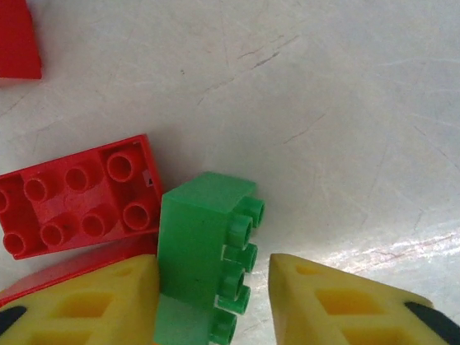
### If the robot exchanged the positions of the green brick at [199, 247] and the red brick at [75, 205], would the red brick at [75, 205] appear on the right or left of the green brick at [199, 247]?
right

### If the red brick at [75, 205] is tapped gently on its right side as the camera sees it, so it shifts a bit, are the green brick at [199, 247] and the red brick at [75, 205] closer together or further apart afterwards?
further apart

